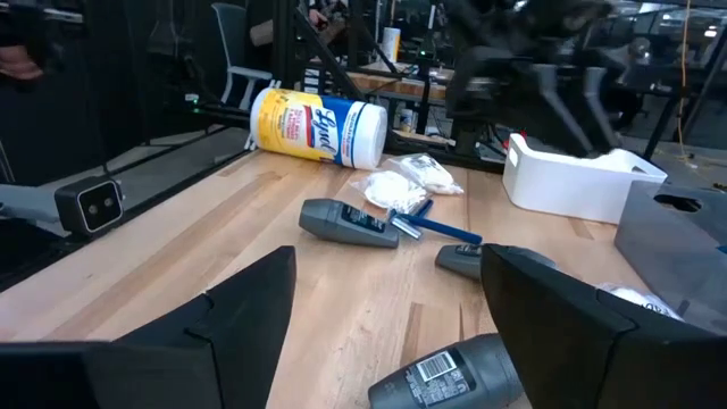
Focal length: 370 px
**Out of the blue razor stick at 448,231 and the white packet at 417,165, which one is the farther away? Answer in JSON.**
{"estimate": "white packet"}

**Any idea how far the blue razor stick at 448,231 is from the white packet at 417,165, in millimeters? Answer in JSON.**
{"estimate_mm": 145}

